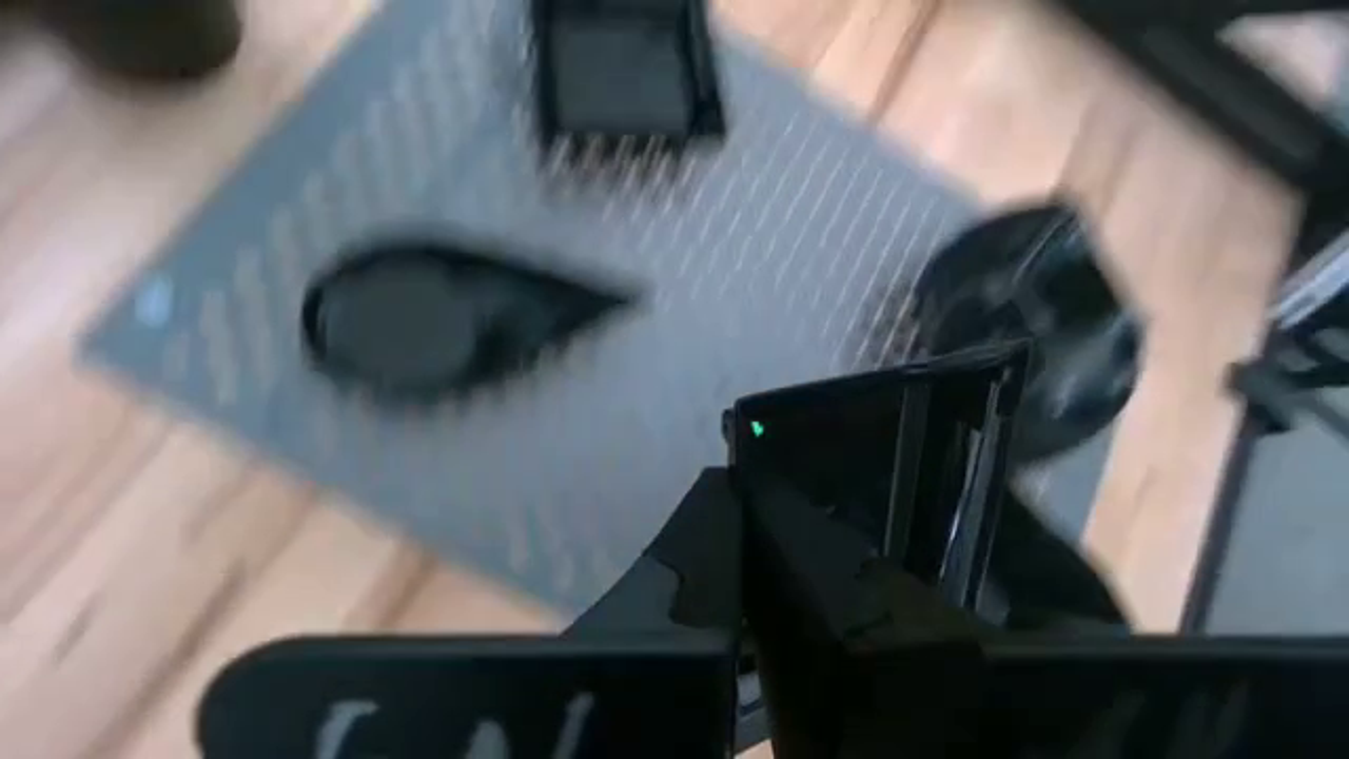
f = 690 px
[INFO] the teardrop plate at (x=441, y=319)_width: 1.7 inches
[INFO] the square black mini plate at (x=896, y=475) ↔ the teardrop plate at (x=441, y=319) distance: 5.5 inches
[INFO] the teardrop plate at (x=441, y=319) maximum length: 3.4 inches
